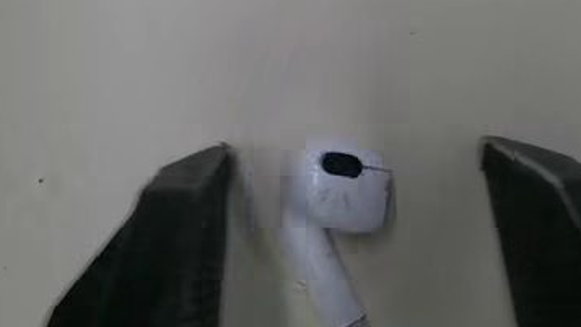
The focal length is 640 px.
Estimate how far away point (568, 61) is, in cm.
10.3
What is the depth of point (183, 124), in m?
0.10
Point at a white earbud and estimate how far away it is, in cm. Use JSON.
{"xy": [336, 183], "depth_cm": 9.8}
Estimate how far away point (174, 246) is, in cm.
7.2
